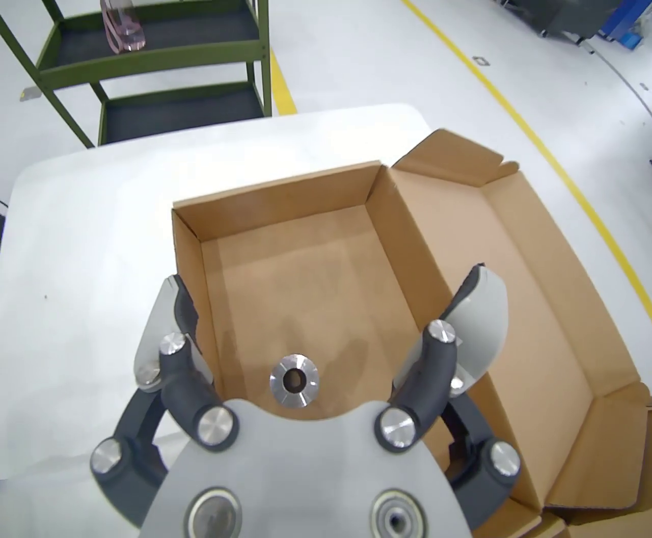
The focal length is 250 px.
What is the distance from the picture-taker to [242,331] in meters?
0.24

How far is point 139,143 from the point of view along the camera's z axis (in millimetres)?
325

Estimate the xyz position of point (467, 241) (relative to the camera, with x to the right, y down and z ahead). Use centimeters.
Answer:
(15.8, -1.9, 25.3)

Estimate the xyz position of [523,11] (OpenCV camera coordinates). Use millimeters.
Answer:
(2135, -2553, 2160)

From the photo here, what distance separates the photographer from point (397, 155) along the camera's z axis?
0.35 metres

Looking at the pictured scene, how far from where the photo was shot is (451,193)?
29.0 cm

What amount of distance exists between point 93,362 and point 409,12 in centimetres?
284.4

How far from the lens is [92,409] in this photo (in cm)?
20.8

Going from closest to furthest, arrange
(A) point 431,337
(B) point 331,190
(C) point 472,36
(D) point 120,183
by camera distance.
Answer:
(A) point 431,337, (B) point 331,190, (D) point 120,183, (C) point 472,36

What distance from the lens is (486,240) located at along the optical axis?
27.9 centimetres

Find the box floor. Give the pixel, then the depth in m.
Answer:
(305,285), 0.263 m

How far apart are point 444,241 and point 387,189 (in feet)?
0.26

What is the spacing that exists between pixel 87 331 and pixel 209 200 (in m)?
0.18

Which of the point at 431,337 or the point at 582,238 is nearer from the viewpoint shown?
the point at 431,337

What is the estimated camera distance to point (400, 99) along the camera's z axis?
1.37m

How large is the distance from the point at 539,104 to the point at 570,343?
81.46 inches

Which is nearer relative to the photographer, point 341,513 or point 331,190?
point 341,513

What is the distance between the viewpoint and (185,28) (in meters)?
0.76
